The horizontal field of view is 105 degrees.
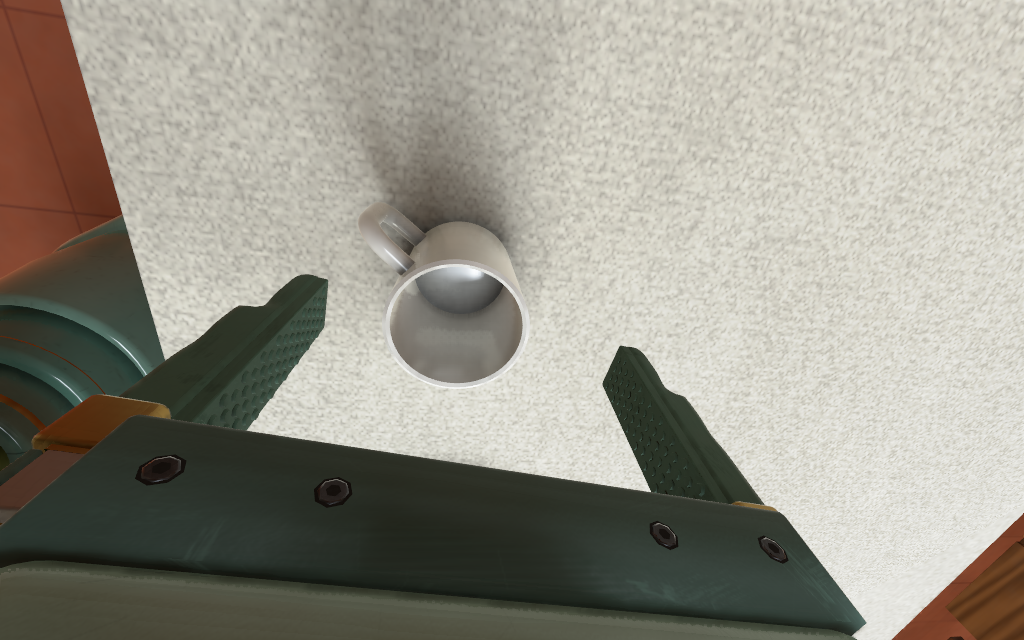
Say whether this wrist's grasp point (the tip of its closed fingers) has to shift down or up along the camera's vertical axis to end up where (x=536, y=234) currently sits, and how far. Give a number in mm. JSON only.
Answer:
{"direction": "up", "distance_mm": 70}

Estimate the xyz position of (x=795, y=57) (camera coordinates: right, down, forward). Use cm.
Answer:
(18.4, -17.1, 25.7)

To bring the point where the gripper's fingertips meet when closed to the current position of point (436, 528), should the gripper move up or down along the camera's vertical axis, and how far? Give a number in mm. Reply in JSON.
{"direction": "down", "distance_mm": 22}

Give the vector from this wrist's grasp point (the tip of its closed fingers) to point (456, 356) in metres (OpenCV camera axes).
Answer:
(-0.023, 0.018, 0.106)

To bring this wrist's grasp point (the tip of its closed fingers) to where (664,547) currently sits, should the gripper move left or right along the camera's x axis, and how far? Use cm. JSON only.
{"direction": "right", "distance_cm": 3.6}

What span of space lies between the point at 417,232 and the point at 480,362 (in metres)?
0.095

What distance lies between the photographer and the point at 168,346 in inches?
12.06

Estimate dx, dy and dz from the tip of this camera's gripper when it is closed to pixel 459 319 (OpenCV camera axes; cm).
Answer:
(-2.7, -0.7, 15.1)

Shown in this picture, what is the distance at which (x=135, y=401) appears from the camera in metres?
0.068

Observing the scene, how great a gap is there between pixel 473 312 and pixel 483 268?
113mm

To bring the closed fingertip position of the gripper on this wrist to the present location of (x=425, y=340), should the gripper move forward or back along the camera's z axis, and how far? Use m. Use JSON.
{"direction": "forward", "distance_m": 0.107}

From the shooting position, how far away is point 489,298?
1.008ft

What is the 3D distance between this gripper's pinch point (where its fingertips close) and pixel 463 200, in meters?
0.156

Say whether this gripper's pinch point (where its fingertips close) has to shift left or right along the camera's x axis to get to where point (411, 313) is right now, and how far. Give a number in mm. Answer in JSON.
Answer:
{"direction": "left", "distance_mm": 54}

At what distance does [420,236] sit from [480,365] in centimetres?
9.4

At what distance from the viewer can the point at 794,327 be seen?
0.355 m

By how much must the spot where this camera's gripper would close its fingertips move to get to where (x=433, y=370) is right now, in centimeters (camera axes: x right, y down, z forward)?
(-3.4, 2.4, 8.5)

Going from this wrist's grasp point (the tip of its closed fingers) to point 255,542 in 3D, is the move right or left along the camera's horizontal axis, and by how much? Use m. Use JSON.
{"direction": "left", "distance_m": 0.016}

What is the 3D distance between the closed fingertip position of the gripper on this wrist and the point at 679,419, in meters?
0.075

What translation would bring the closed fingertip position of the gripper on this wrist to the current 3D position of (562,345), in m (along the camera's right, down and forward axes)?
(0.056, 0.016, 0.188)
